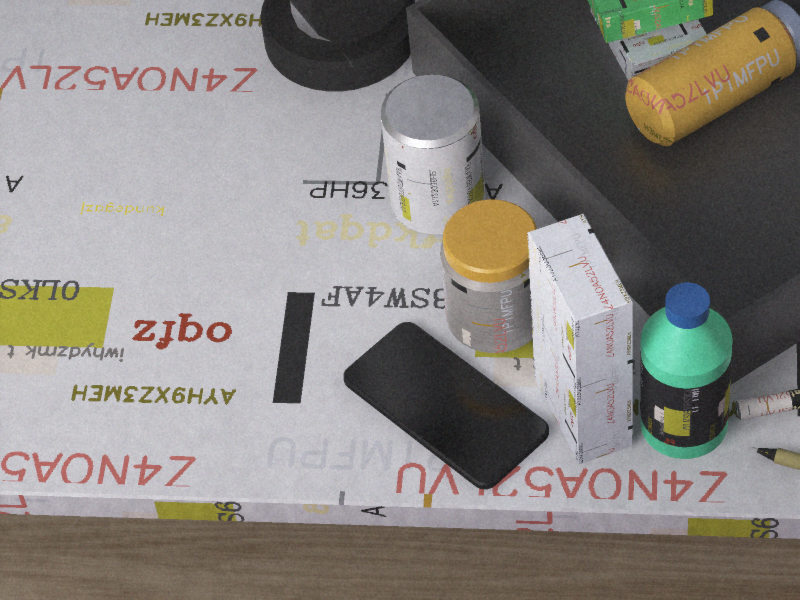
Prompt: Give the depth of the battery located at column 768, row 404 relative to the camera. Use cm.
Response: 182 centimetres

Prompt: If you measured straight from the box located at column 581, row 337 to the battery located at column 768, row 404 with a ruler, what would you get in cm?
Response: 20 centimetres

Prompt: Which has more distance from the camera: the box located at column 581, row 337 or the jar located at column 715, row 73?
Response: The jar

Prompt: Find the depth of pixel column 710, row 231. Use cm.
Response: 193 centimetres

